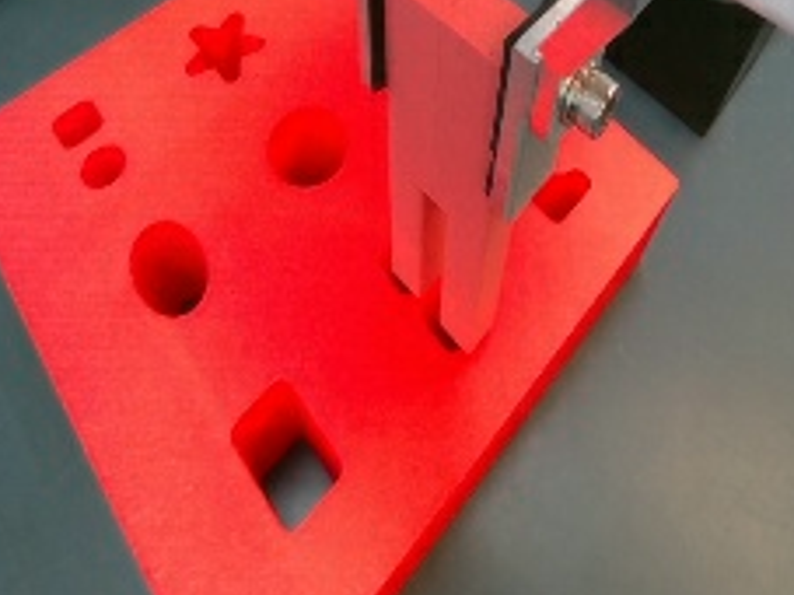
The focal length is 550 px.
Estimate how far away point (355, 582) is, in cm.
16.9
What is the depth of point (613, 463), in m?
0.236
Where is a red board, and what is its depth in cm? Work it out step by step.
Pixel: (187, 222)
Endpoints: (17, 102), (488, 460)
Apparent size = √((488 − 17)² + (460 − 102)²) = 592 px
True size ≈ 23.8 cm
Depth = focal length × true size / apparent size = 550 × 23.8 / 592 = 22.1 cm
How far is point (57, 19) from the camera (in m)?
0.344
